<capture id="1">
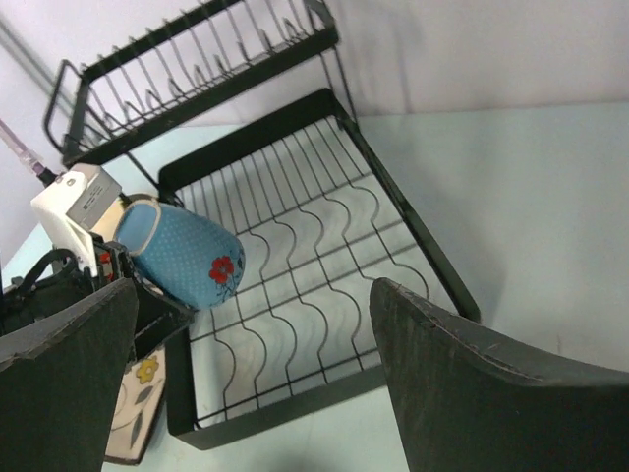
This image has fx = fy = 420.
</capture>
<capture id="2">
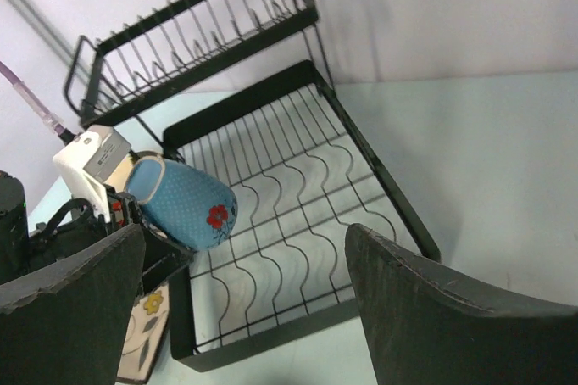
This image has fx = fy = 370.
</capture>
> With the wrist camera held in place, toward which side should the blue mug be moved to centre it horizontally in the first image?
right
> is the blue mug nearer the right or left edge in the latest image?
left
